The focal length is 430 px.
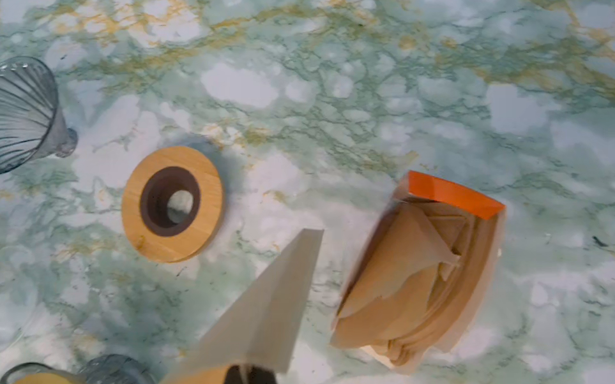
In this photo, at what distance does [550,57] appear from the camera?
0.378 m

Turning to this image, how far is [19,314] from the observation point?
401 mm

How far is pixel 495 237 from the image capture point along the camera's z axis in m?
0.251

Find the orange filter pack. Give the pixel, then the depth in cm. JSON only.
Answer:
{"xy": [420, 286], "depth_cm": 25.9}

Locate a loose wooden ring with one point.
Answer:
(203,228)

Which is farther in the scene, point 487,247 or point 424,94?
point 424,94

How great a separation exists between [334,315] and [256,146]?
0.156 metres

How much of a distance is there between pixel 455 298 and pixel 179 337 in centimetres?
23.2

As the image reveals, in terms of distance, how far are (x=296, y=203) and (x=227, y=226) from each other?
66 mm

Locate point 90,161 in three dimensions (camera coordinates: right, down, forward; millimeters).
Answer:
(-231, -30, 427)

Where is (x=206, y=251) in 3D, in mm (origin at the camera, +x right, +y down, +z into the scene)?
(-93, 50, 388)

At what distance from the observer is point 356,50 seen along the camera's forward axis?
0.406 metres

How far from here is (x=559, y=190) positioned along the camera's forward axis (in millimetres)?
357

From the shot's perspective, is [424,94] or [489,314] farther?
[424,94]

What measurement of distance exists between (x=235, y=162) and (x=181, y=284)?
11.6 cm

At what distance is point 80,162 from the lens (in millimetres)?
429

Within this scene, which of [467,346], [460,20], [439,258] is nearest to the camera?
[439,258]

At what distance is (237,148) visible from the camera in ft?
1.325

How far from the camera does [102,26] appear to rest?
0.461 meters
